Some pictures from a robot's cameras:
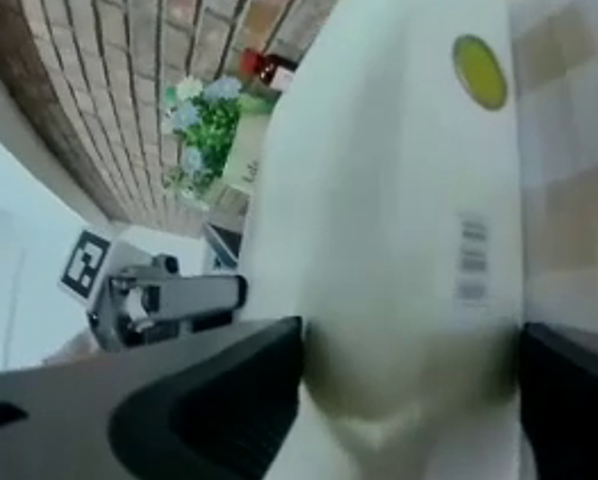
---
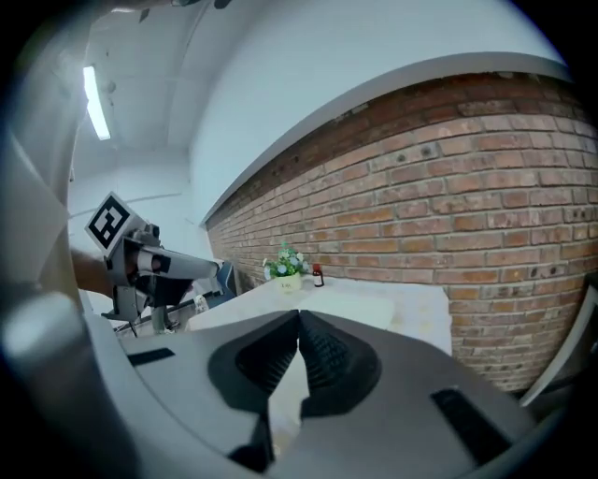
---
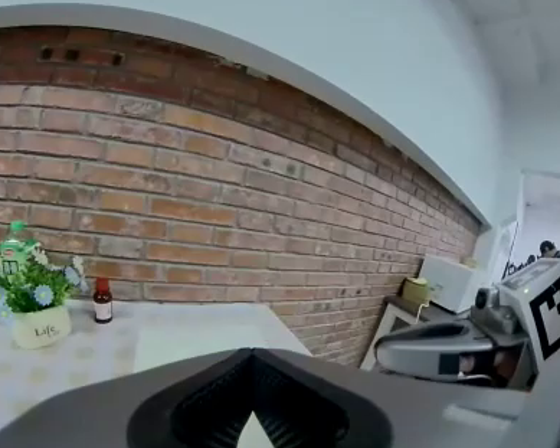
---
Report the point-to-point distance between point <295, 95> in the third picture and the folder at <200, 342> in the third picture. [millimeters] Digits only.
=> 715
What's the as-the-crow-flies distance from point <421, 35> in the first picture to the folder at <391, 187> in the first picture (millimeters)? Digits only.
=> 50
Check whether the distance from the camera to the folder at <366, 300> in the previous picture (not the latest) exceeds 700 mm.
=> Nope
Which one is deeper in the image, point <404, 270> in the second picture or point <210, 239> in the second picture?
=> point <210, 239> in the second picture
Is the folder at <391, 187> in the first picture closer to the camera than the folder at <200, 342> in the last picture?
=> Yep
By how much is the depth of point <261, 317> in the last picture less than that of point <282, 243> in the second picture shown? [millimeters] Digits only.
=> 266
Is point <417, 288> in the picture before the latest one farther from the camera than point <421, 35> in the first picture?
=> Yep
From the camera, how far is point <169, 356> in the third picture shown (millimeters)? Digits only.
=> 291
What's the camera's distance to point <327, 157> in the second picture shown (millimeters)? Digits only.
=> 556
